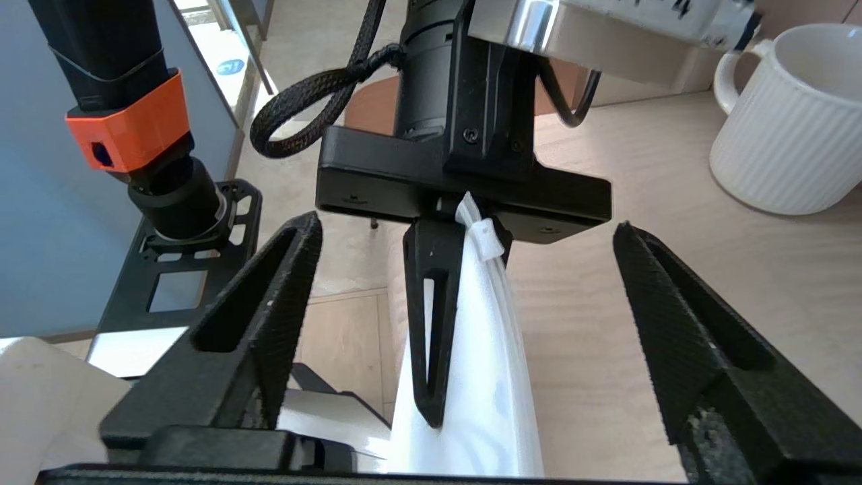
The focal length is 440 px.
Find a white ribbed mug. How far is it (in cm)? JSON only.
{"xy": [785, 157], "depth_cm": 28.3}
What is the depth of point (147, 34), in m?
0.365
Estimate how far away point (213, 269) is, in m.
0.521
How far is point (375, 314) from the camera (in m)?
1.164
